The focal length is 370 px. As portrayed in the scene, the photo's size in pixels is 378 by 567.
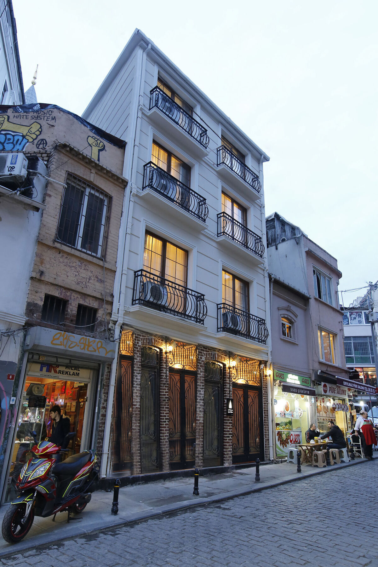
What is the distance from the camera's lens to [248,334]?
14156mm

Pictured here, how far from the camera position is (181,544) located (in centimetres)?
536

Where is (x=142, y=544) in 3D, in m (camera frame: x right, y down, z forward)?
(-0.68, 3.78, 5.37)

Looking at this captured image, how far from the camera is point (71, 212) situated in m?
9.75

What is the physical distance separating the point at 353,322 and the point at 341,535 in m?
46.2

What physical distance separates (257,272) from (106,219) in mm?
7765

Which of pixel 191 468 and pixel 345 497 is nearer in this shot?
pixel 345 497

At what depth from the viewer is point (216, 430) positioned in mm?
12383

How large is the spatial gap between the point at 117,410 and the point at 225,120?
42.5 feet

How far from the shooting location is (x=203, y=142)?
1455 cm

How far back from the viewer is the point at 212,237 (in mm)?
13914

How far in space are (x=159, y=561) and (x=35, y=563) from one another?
61.1 inches

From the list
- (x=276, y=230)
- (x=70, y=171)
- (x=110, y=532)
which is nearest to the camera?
(x=110, y=532)

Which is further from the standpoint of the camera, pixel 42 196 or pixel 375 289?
pixel 375 289

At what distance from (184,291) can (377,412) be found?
2133cm

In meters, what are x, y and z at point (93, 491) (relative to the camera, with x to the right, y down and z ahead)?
(-2.11, 4.59, 8.17)

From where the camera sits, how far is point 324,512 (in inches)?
282

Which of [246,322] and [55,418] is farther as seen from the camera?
[246,322]

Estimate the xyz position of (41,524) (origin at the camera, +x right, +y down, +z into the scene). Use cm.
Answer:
(-241, 393, 603)

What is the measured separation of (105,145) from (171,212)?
9.35ft

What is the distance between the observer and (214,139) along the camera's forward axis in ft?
51.2

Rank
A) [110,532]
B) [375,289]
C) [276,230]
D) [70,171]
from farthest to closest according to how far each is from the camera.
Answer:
[375,289], [276,230], [70,171], [110,532]

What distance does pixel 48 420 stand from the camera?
8.66 meters
